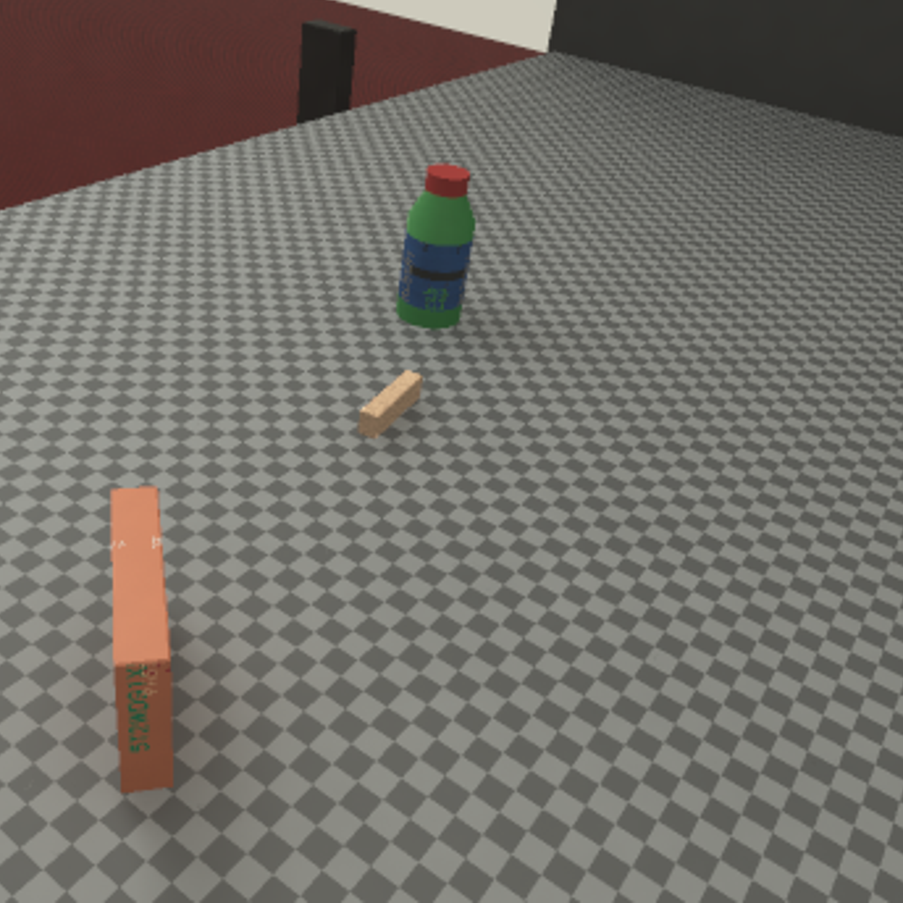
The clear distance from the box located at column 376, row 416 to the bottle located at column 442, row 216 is 92 millimetres.
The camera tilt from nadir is 55 degrees.
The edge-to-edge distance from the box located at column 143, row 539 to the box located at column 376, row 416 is 179 millimetres.
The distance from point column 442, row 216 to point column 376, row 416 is 170 millimetres.
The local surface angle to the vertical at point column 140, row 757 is 0 degrees.
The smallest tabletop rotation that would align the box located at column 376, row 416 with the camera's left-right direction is 65 degrees.
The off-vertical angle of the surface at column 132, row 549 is 90 degrees.
